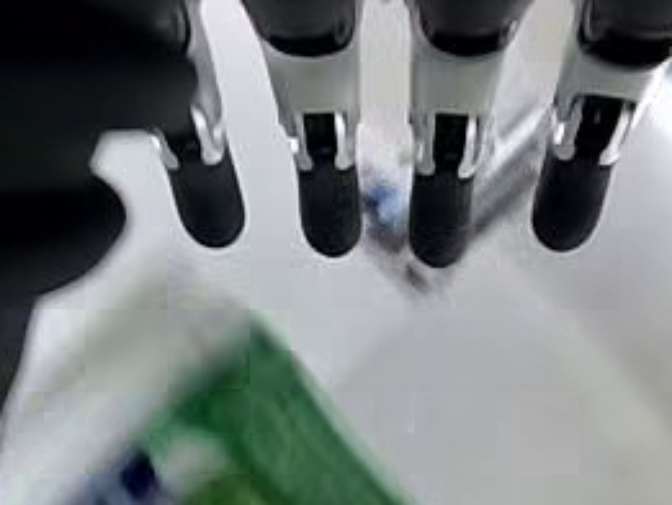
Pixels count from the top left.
[request] What distance is the point at column 52, row 289 from the camera at (cm)? Roughly is fine. Write numbers in words.
[reply] Six centimetres.
[request] What distance is the point at column 83, row 418 from the camera at (cm)? Roughly is fine. Write numbers in words.
[reply] Nineteen centimetres.
[request] What distance is the point at column 19, row 325 from the camera at (cm)? Roughly is fine. Write numbers in words.
[reply] Six centimetres.
[request] What distance is the point at column 52, row 416 from the camera at (cm)? Roughly is fine. Write numbers in words.
[reply] Nineteen centimetres.
[request] What distance is the point at column 86, row 359 from the camera at (cm)? Roughly is fine. Write numbers in words.
[reply] Twenty-two centimetres.
[request] What distance is the point at column 459, row 338 from the camera at (cm)? Roughly is fine. Write numbers in words.
[reply] Seventy-two centimetres.
